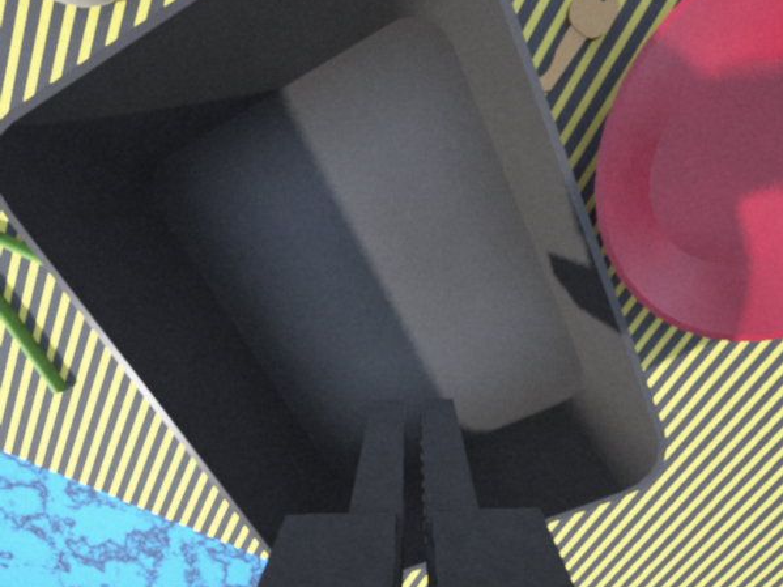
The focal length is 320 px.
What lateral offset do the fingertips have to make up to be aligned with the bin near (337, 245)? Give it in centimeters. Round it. Left 4 cm.
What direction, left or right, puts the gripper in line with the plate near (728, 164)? Right.
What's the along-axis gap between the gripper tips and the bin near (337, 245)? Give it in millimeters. 72 mm.
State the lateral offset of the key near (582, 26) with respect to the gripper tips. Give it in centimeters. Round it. Right 7 cm.
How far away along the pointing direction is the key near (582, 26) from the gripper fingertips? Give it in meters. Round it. 0.07 m.
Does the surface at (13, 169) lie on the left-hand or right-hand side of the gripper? Left.
